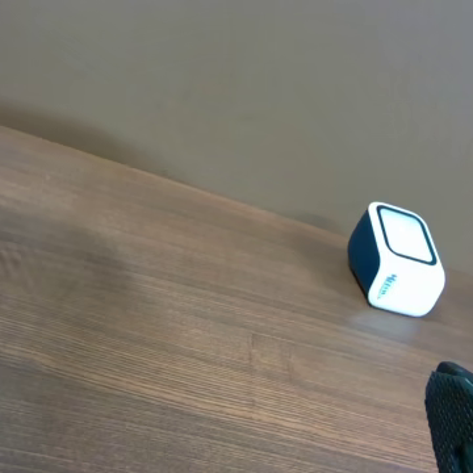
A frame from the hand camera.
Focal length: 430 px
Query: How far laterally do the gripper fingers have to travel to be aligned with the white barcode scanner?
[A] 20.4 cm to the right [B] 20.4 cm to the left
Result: A
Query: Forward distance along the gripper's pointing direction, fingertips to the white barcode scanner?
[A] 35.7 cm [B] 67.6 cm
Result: A
